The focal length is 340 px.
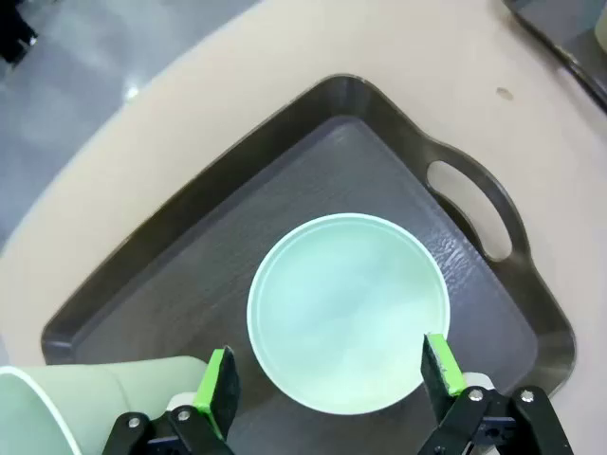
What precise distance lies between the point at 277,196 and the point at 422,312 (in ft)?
0.451

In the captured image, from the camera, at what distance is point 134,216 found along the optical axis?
0.958 ft

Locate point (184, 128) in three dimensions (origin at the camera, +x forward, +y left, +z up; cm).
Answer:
(29.7, 11.0, 9.7)

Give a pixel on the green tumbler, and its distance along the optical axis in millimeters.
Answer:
(94, 402), 114 millimeters

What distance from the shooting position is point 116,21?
1646 mm

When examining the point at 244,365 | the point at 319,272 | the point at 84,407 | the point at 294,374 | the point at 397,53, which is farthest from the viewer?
the point at 397,53

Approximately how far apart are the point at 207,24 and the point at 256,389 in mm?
1723

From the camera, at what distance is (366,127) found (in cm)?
25.8

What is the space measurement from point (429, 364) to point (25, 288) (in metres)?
0.427

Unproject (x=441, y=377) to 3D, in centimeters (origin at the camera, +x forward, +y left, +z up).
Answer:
(10.2, -4.6, -4.8)

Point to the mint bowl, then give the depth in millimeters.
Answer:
(347, 313), 218 millimeters

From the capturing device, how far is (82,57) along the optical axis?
164.4cm

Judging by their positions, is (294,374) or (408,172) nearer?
(294,374)

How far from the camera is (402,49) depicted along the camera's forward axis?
26.9 cm

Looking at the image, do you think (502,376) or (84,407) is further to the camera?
(502,376)

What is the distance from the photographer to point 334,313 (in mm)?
220

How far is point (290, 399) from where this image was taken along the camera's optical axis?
0.764ft

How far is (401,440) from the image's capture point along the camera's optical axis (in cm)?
21.1

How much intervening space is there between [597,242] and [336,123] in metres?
0.241
